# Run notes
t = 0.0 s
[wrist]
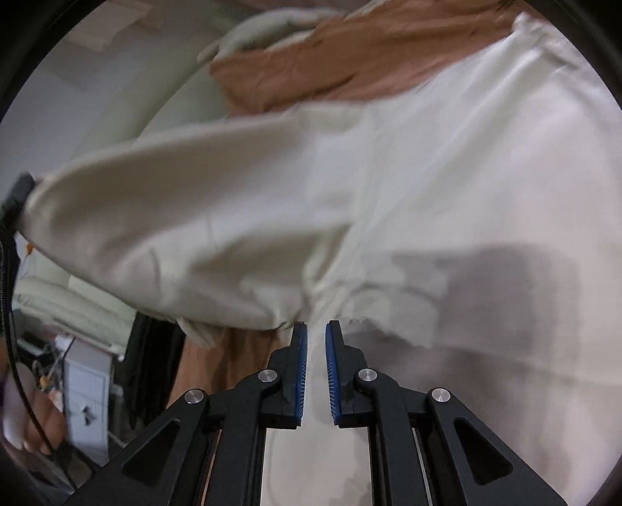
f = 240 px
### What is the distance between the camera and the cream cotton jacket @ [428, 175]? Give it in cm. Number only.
15.0

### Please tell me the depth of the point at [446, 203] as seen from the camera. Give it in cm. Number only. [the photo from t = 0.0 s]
13.1

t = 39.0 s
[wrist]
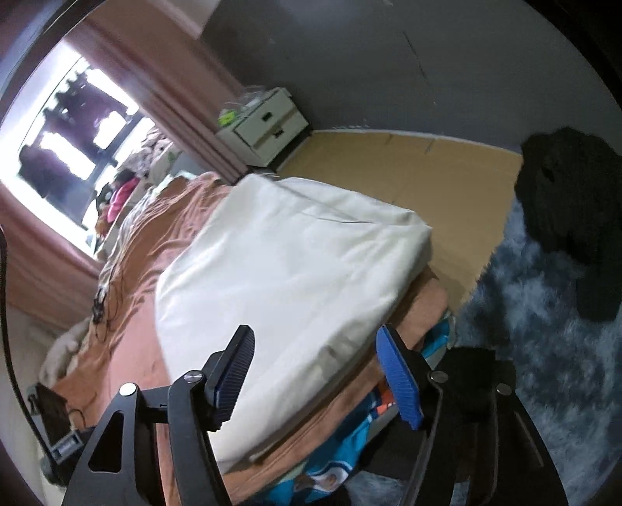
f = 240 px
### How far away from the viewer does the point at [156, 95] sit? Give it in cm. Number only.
101.9

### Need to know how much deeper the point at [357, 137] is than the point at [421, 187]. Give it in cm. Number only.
38.9

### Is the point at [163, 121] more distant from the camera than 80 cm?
yes

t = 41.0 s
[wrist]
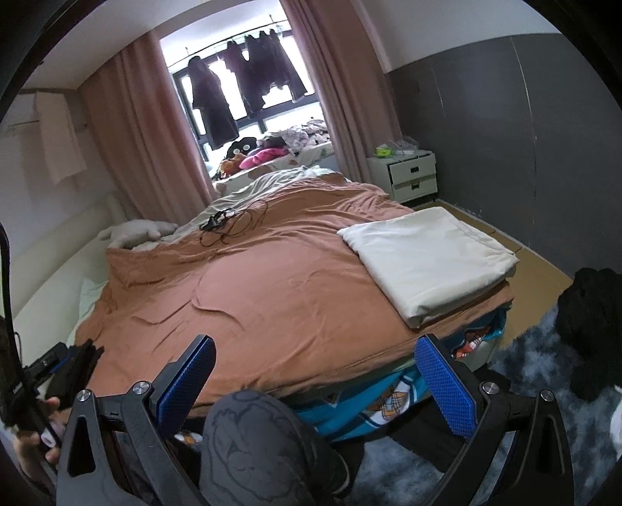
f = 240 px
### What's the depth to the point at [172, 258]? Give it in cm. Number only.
110.1

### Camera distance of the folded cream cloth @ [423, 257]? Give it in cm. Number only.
47.8

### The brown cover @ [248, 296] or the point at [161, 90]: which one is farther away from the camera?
point at [161, 90]

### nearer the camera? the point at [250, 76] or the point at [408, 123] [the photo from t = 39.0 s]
point at [408, 123]

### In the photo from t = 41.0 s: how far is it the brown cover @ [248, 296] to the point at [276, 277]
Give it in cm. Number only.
9.6

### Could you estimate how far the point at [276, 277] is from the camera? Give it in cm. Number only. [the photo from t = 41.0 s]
67.0

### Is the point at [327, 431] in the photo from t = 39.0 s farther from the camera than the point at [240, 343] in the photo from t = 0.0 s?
no

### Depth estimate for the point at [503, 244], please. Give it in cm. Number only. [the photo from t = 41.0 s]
107.8

